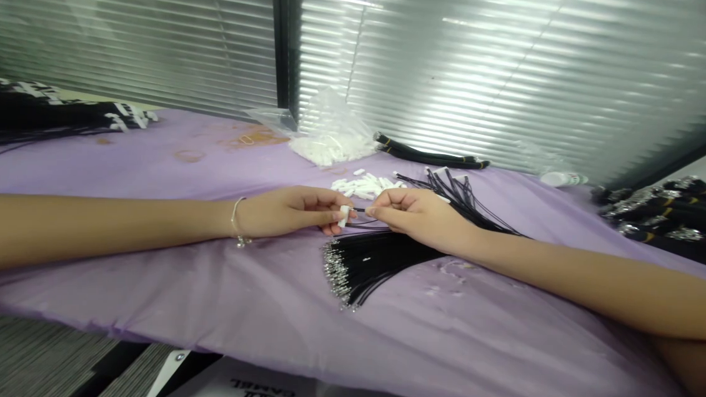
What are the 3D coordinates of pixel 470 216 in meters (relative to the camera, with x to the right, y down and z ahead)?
(0.182, 0.036, 0.304)

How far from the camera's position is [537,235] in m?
0.29

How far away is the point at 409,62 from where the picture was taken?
48.2cm

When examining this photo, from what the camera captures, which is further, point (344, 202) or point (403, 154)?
point (403, 154)

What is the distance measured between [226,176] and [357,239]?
233 millimetres

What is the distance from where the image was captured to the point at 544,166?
21.47 inches

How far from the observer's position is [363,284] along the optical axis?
6.76 inches

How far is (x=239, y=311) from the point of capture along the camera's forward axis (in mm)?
138

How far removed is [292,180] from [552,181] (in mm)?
638

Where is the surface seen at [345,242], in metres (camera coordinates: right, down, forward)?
(-0.008, 0.064, 0.215)

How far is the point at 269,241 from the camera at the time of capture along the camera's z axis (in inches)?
7.98

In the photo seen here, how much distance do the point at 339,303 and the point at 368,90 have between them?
62.6 centimetres

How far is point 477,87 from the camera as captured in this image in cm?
48.9

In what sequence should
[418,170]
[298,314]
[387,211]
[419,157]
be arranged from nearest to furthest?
[298,314], [387,211], [418,170], [419,157]

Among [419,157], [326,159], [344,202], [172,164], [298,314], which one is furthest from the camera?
[419,157]

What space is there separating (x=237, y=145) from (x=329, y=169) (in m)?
0.21

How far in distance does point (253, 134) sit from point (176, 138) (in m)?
0.16

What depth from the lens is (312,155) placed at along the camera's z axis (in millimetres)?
409

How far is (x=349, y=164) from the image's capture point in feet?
1.41

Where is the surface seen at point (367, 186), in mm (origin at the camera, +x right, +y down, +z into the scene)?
(24, -26, 332)

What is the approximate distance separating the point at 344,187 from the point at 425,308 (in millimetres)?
230

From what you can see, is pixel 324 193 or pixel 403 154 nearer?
pixel 324 193

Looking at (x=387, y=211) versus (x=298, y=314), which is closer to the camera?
(x=298, y=314)
